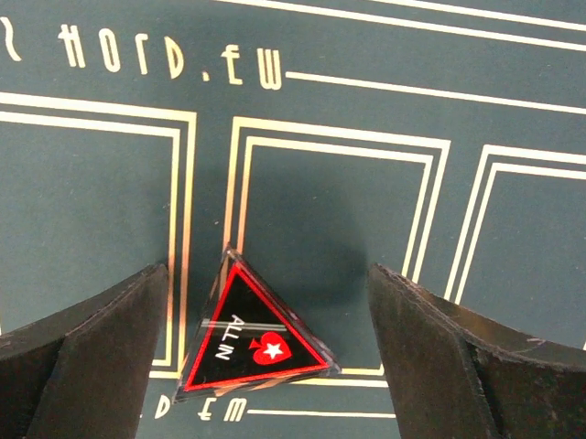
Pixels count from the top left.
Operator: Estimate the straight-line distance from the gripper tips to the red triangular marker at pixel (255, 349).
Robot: Distance is 2.5 centimetres.
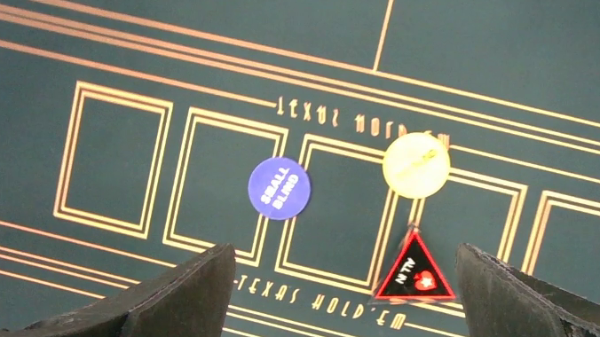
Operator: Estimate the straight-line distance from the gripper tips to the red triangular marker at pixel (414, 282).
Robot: Distance is 15.1 centimetres.
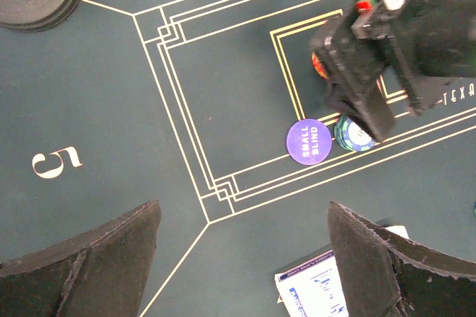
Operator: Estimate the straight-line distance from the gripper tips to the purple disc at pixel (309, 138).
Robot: Distance is 16.2 centimetres.
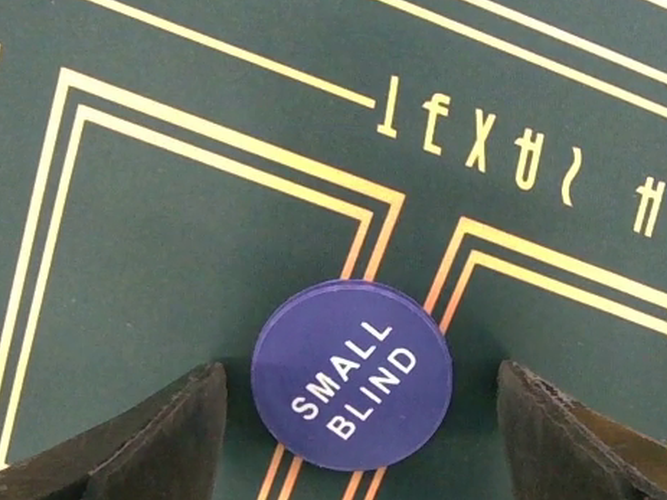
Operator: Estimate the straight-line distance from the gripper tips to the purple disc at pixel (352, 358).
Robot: Distance is 1.3 centimetres.
